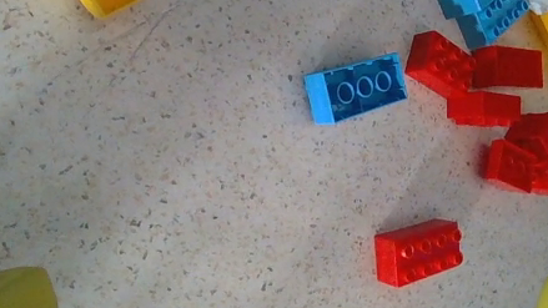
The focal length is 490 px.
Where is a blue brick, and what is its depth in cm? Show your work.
Pixel: (346, 91)
Endpoints: (350, 66), (362, 112)
Size in the image = sqrt((362 - 350)^2 + (112 - 66)^2) = 48 px
True size: about 3.0 cm
Distance from the camera = focal length * true size / size in the image = 490 * 3.0 / 48 = 30.6 cm
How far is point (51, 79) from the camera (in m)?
0.23
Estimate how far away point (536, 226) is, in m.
0.43
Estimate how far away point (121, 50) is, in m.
0.24
